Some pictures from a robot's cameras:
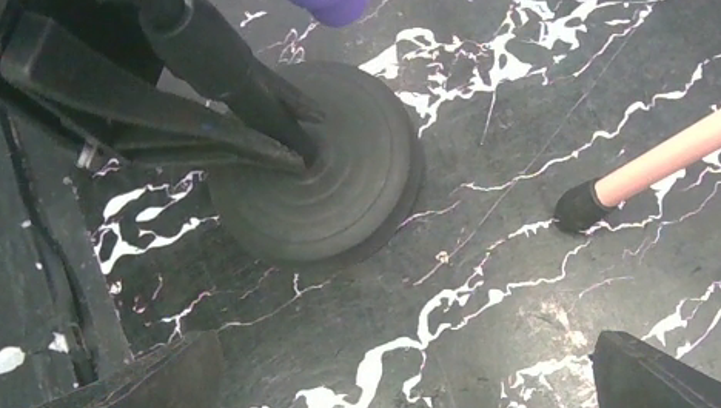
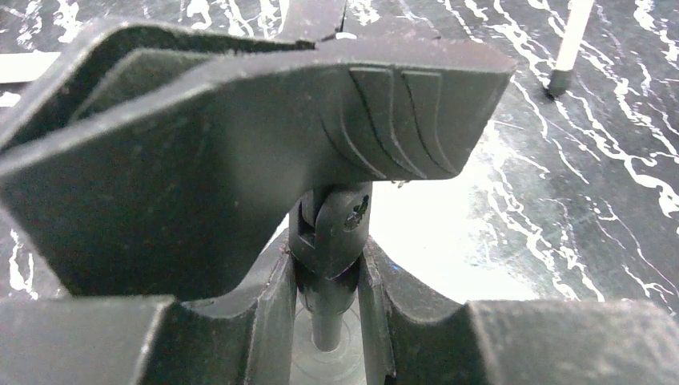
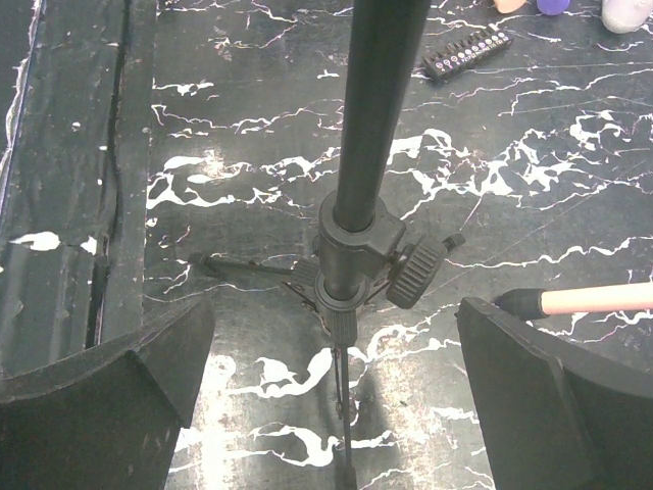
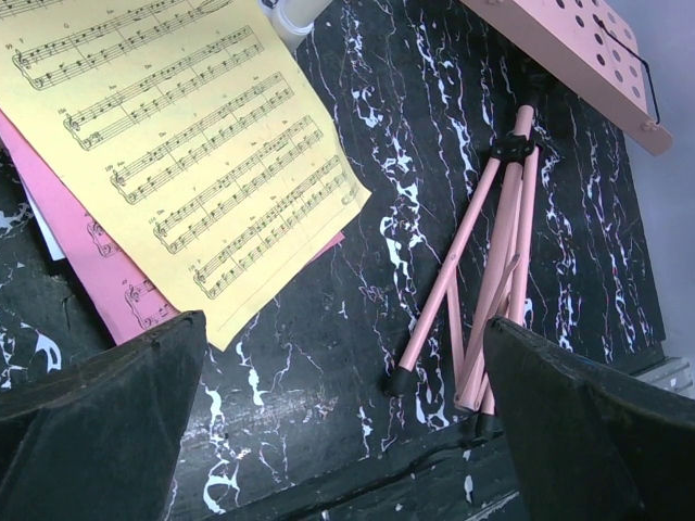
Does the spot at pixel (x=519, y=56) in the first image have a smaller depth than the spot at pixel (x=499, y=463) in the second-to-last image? No
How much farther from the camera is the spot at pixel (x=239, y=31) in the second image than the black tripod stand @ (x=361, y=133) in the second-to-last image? 11.9 in
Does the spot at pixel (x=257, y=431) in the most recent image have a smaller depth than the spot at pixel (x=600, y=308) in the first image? No
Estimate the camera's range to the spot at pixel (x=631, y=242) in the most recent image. Approx. 28.7 in
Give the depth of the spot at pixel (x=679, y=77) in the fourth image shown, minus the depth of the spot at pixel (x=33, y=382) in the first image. 14.8 in
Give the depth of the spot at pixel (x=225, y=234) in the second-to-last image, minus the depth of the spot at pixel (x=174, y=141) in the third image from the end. 9.5 in
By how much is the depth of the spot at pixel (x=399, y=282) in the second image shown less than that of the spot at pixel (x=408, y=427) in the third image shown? 6.4 in
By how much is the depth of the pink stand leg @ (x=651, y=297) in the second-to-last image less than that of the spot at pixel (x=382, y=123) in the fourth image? 10.9 in
